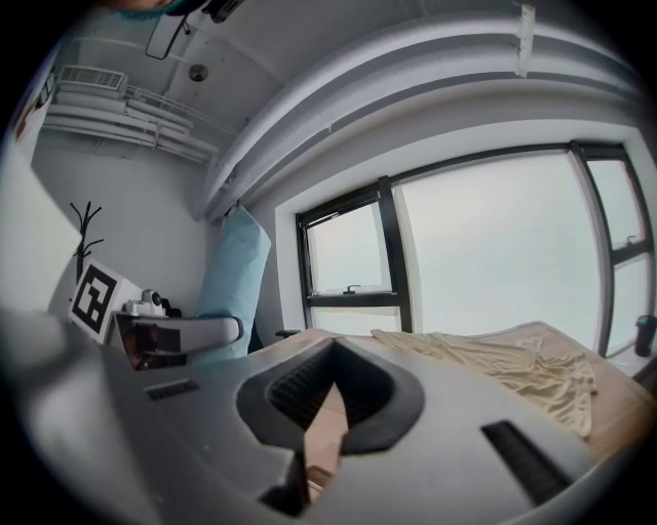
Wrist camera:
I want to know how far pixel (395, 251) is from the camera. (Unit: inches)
40.1 in
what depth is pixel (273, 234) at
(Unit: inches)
53.6 in
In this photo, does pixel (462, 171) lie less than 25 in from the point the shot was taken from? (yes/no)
No
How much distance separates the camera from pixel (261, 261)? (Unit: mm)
173 mm
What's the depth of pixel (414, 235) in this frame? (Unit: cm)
104.0 cm
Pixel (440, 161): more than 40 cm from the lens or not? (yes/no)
Yes
